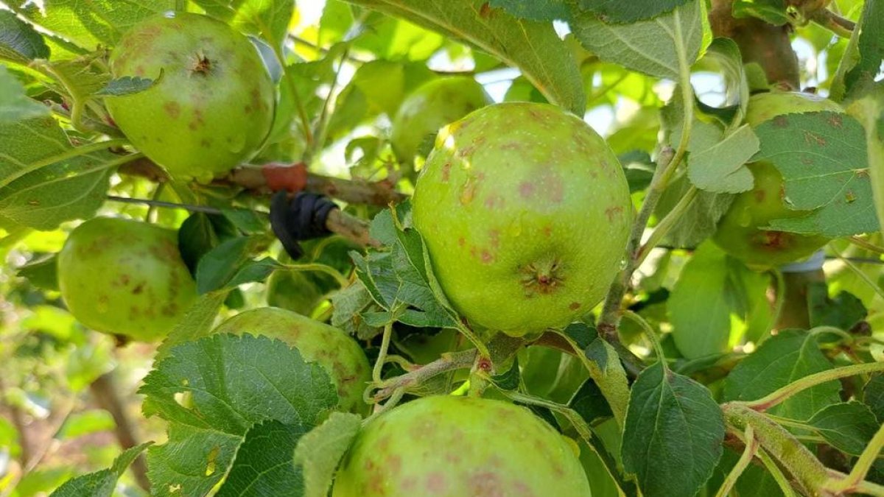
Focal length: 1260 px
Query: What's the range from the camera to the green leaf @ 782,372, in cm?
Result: 45.1 cm from the camera.
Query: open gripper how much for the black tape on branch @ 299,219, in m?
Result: Close to 0.024 m.
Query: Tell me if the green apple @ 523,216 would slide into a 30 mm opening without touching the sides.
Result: No
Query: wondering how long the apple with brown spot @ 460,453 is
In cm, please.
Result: Somewhere around 6.1 cm.
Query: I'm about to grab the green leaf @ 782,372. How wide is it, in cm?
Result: roughly 4.0 cm
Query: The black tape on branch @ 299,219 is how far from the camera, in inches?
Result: I'd estimate 19.8 in.
